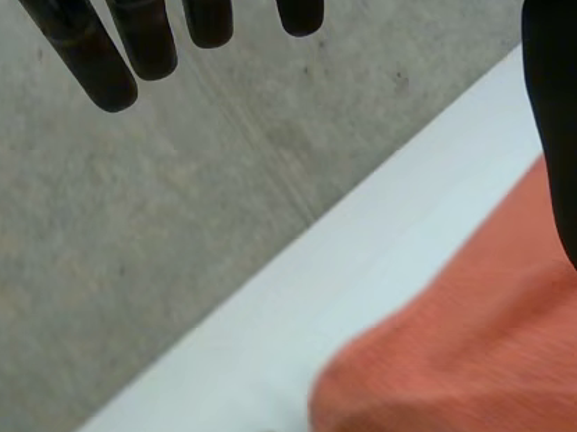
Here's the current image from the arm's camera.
Estimate how far from the lens point (42, 353) is.
Answer: 559 mm
Relative to the camera, is point (181, 211) farther off than point (467, 64)? (yes/no)
Answer: no
Okay, how far behind point (56, 381) does point (480, 24) sit?
Answer: 192 mm
camera to point (394, 213) distance pls
Answer: 597 mm
what is distance between point (181, 211) and point (56, 381)
Answer: 218 mm
